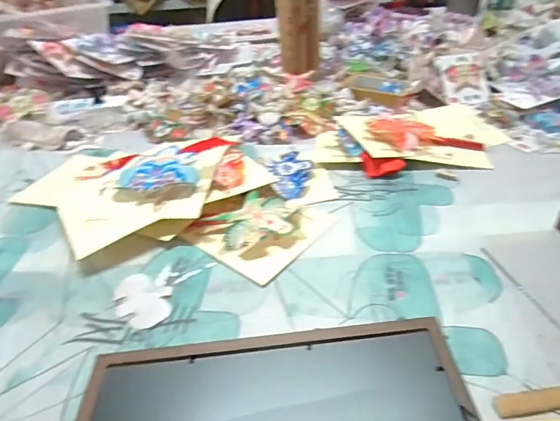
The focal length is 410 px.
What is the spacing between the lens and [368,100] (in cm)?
94.5

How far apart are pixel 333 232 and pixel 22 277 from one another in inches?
17.50

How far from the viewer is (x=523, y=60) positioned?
3.429 ft

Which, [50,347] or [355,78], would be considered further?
[355,78]

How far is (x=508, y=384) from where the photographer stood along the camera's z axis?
406 millimetres

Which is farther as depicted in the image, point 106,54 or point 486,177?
point 106,54

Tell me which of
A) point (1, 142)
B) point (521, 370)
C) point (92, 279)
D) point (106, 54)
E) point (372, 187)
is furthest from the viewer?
point (106, 54)

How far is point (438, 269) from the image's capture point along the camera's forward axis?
1.754 feet

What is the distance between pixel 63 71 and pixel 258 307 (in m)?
0.870

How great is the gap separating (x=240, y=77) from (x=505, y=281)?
0.877 m

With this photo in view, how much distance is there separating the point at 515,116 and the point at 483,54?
0.763ft

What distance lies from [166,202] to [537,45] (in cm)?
115.5

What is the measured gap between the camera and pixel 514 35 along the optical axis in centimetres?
123.2

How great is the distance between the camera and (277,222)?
60.8 centimetres

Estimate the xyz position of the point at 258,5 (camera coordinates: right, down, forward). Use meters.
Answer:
(-0.121, -1.165, 2.276)

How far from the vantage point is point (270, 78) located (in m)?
1.087

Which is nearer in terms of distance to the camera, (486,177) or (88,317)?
(88,317)

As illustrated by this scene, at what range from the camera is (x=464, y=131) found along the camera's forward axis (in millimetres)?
848

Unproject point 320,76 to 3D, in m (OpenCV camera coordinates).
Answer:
(0.120, -0.393, 1.177)

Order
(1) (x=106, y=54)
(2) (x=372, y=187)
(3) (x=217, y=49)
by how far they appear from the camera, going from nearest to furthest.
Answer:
(2) (x=372, y=187) < (1) (x=106, y=54) < (3) (x=217, y=49)

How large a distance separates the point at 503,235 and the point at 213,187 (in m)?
0.450

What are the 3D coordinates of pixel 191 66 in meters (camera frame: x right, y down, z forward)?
(-0.258, -0.419, 1.186)

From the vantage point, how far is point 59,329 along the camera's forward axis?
1.689ft
